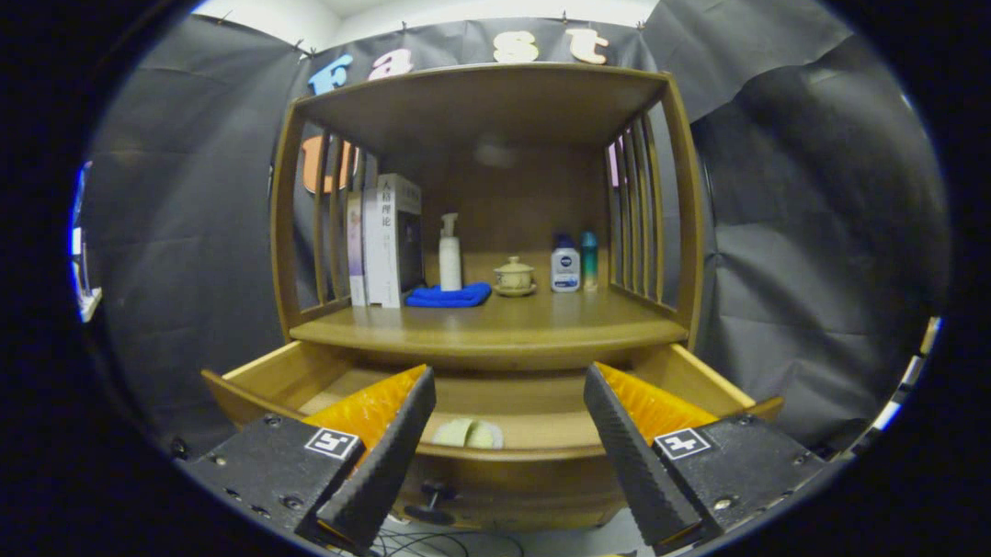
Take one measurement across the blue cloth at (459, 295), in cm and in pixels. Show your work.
True span: about 15.8 cm
Edges: (406, 300), (490, 293)
Apparent span = sqrt((490 - 406)^2 + (300 - 293)^2) = 84 px
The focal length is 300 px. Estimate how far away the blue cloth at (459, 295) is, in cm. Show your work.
Depth = focal length * true span / apparent span = 300 * 15.8 / 84 = 56.4 cm
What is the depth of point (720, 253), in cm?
82.5
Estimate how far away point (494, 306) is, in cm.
52.0
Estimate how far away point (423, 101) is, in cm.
36.3
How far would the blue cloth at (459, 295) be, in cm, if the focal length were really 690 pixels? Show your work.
Depth = focal length * true span / apparent span = 690 * 15.8 / 84 = 129.8 cm
